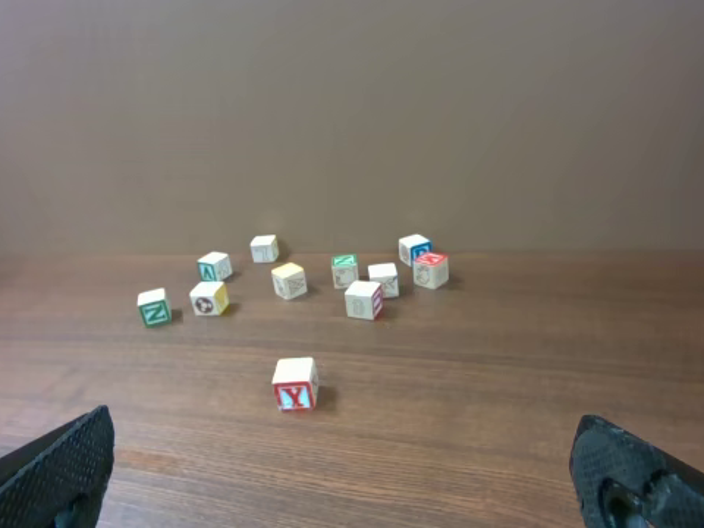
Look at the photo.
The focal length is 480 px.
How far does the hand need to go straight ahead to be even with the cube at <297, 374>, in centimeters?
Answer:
23.8cm.
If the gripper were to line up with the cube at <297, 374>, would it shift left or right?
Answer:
Left.
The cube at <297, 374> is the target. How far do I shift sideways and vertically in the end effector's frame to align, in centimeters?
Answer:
Left 3.8cm and down 16.9cm.
